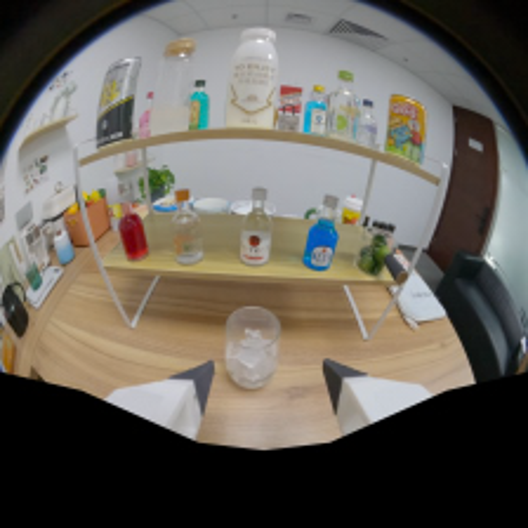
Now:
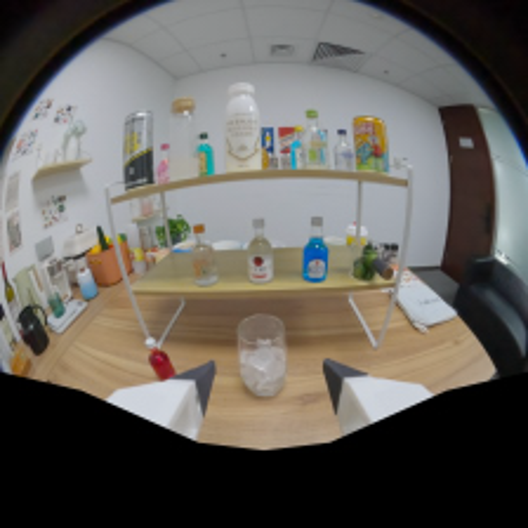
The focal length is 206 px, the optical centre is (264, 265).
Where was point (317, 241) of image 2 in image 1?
[327, 225]
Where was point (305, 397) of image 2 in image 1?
[292, 390]
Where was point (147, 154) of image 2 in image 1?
[126, 104]
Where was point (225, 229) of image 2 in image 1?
[211, 182]
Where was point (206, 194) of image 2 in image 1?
[195, 145]
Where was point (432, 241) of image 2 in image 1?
[422, 223]
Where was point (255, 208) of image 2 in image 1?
[245, 163]
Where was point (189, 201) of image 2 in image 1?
[176, 151]
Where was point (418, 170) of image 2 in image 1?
hidden
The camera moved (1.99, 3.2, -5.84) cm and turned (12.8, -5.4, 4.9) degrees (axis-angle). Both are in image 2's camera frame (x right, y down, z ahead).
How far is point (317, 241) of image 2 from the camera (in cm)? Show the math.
Same point in image 1: (327, 225)
Lens distortion: small
With the camera's turn undone = (327, 225) rotated by (-12.8, 5.4, -4.9) degrees = (346, 265)
Shift in x = 346 − 317 = 29 px
Pixels from centre = 346 − 264 = 82 px
Depth = (focal length × move right − pixels from centre × move ahead) / shift = (206 × 1.99 − 82 × (-5.84)) / 29 = (409.94 − (-478.88)) / 29 = 888.82 / 29 = 30.6 cm
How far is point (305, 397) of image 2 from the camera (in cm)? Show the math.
Same point in image 1: (292, 390)
Lens distortion: too large to triangulate
Depth by eye ≈ 28.1 cm
